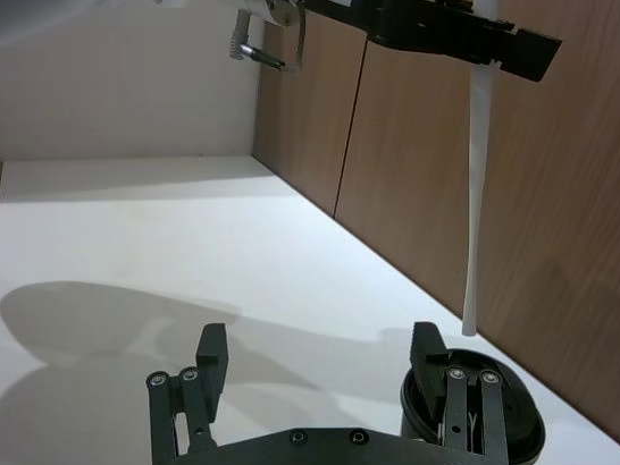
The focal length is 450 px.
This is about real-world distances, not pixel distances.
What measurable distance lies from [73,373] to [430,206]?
17.45 inches

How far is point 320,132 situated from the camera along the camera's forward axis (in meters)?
0.782

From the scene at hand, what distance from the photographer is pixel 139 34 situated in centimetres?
80.6

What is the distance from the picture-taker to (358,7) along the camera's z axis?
0.224 m

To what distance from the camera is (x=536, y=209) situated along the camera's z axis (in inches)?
18.02

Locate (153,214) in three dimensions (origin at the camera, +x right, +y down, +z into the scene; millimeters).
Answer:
(-234, -26, 660)

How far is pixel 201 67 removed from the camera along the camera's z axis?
886mm

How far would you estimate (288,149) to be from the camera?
2.899 ft

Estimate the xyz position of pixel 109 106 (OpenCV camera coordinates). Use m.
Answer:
(-0.383, -0.242, 0.838)

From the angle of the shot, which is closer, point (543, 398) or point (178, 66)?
point (543, 398)

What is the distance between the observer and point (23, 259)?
513 millimetres

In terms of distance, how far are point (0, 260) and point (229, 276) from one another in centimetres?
26.9

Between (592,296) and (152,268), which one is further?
(152,268)

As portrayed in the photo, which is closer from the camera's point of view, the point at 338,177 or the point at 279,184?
the point at 338,177

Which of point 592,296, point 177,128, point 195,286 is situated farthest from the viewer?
point 177,128

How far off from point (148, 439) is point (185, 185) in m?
0.511

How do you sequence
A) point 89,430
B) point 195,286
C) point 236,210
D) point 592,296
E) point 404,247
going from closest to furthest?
point 89,430 → point 592,296 → point 195,286 → point 404,247 → point 236,210

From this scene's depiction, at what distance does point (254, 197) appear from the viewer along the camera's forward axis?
0.764 m

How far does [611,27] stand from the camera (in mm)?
386

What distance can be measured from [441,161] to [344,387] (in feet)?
0.995

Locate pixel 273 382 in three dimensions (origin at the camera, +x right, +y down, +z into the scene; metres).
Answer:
(-0.034, 0.138, 0.405)

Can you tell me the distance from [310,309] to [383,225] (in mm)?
211

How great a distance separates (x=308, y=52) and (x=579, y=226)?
54.5 cm
